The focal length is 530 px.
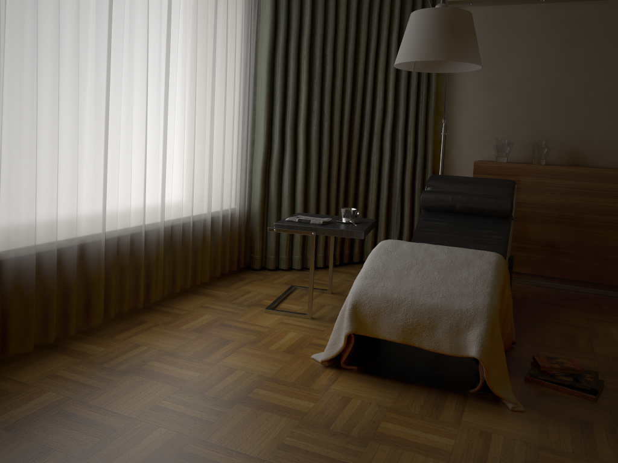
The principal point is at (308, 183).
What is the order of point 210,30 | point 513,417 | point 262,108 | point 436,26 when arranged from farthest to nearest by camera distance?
point 262,108, point 210,30, point 436,26, point 513,417

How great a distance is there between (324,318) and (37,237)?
5.05ft

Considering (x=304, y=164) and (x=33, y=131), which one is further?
(x=304, y=164)

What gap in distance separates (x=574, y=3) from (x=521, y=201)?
1616 mm

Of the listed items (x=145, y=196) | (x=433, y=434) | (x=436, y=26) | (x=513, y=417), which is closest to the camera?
(x=433, y=434)

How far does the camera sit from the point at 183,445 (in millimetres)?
1716

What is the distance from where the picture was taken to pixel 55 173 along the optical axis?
91.5 inches

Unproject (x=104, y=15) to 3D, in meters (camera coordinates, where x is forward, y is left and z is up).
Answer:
(2.52, 0.97, 0.79)

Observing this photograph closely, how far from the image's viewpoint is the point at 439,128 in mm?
4602

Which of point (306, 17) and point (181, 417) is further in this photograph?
point (306, 17)

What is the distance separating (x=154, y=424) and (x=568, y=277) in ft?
10.4

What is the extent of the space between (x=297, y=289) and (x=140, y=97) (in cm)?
159

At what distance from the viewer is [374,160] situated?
4292mm

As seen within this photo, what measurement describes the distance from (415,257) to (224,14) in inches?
80.5

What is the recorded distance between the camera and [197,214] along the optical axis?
3371mm

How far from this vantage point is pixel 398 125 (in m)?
4.32

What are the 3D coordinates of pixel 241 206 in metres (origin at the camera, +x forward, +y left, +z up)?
(3.87, 0.49, -0.17)

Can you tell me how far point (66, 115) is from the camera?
2.40 m

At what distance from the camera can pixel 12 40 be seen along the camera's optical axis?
2130 mm

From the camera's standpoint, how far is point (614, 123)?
13.4ft

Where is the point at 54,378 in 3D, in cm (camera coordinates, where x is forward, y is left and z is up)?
(213, 102, -78)

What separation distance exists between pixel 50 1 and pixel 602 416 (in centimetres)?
279

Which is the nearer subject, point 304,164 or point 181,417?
point 181,417
